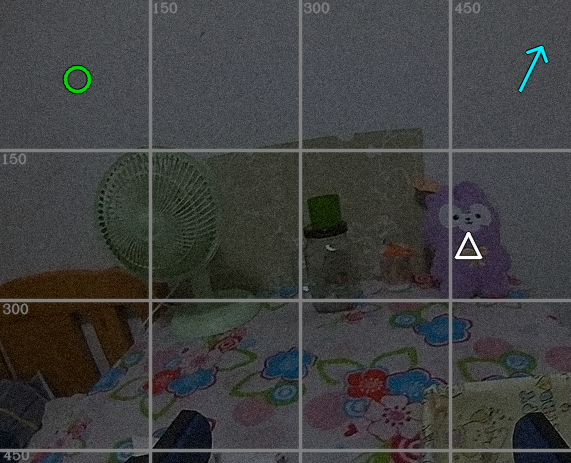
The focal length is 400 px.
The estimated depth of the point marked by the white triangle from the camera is 0.585 metres.
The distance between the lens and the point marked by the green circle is 0.781 metres.
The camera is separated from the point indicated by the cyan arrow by 0.593 metres.
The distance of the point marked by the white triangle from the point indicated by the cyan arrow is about 0.438 metres.
